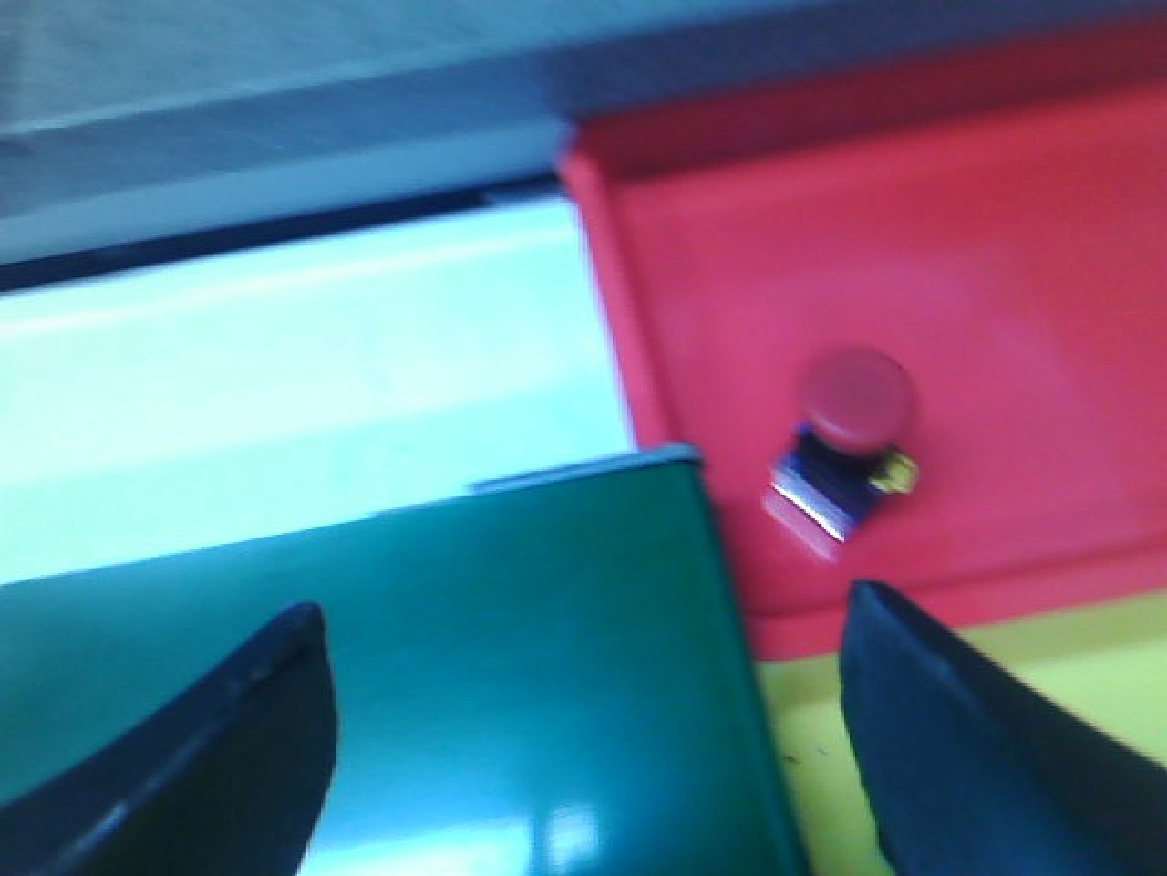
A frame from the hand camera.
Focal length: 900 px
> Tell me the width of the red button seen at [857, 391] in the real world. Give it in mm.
35
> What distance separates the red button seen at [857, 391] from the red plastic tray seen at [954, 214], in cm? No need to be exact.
17
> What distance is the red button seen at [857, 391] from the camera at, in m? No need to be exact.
0.30
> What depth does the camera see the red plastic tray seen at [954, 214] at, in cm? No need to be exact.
42
